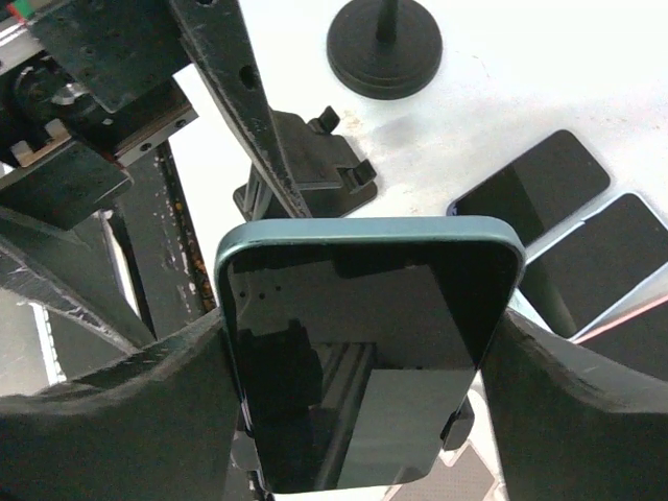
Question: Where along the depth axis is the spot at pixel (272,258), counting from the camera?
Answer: 10 cm

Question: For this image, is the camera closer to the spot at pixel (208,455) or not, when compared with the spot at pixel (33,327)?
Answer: yep

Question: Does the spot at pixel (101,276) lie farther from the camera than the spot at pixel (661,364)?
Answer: nope

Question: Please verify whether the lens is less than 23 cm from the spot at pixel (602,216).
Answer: nope

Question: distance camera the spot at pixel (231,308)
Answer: 11 cm

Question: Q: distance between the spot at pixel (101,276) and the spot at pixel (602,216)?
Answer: 39 cm

